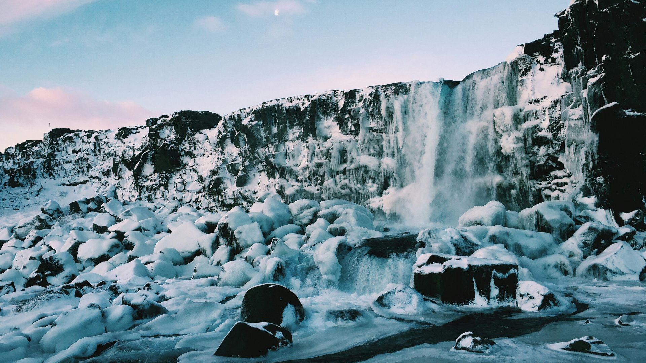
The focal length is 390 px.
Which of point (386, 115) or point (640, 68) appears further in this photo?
point (386, 115)

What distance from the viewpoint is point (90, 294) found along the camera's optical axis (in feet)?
24.9

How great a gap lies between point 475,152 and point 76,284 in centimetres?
1272

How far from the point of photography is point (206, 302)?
262 inches

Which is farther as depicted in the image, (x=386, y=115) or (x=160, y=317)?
(x=386, y=115)

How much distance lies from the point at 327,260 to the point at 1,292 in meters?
7.64

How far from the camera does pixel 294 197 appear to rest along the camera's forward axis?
17875mm

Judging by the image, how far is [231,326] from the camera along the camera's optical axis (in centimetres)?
584

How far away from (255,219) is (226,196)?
8203 millimetres

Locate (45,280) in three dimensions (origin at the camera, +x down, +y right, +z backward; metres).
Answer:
(2.63, -7.39, -10.36)

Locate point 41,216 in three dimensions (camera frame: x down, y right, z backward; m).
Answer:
(1.63, -13.10, -18.06)

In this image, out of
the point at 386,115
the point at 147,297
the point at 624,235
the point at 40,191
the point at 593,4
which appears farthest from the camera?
the point at 40,191

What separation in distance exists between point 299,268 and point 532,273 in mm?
4986

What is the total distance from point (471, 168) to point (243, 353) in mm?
11924

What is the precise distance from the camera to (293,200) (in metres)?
17.9

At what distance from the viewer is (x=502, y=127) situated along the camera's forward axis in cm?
1332

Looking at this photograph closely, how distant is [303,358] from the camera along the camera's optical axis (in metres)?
4.44

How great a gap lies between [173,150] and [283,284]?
58.3 ft

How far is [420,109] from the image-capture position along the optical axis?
1559 centimetres

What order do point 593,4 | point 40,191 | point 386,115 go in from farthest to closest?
point 40,191 → point 386,115 → point 593,4

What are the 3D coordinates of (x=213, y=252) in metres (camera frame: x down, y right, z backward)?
(2.19, -3.39, -12.03)

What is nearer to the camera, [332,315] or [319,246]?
[332,315]

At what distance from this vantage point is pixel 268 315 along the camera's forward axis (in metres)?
5.79
